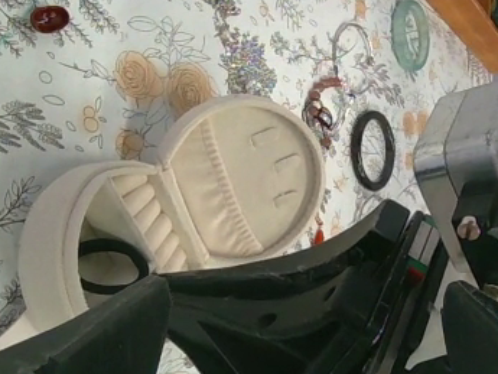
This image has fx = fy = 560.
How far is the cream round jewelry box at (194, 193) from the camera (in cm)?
29.9
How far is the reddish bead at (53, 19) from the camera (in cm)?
25.7
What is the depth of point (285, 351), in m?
0.207
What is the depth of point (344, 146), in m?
0.506
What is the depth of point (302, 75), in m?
0.450
